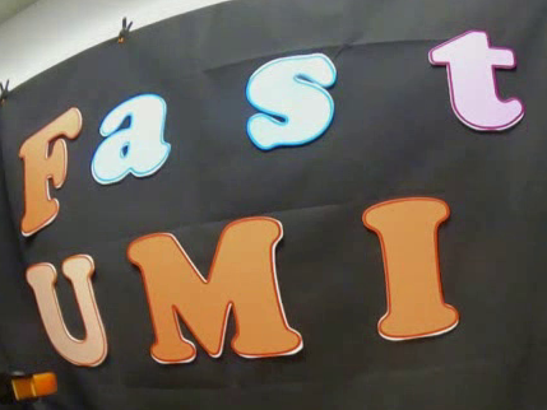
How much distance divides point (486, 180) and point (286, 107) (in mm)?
451

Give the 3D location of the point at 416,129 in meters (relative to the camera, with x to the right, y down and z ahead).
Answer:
(0.276, -0.181, 0.786)

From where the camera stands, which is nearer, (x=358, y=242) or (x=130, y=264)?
(x=358, y=242)

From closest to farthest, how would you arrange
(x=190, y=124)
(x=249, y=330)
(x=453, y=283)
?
(x=453, y=283) → (x=249, y=330) → (x=190, y=124)

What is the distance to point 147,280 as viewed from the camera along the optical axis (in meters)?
0.88

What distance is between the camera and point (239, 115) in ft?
2.87

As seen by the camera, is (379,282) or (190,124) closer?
(379,282)

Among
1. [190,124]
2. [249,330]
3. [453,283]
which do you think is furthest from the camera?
[190,124]

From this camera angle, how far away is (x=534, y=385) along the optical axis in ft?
2.15

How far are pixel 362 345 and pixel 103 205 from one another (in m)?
0.70

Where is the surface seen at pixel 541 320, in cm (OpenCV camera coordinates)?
(54.0, 26.4, 67.1)

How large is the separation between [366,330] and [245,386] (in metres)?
0.31

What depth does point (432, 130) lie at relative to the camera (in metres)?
0.78

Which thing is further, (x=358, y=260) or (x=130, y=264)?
(x=130, y=264)

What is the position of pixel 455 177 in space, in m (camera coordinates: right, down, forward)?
(0.355, -0.069, 0.754)

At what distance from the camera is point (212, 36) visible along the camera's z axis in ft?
3.03

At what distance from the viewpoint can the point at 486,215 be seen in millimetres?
731

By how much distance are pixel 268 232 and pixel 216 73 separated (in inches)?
17.09

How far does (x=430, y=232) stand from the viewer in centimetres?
75.2

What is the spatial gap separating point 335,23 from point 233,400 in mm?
967

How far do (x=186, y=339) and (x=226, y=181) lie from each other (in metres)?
0.38

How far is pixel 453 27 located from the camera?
0.80 meters

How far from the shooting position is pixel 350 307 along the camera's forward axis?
775 mm
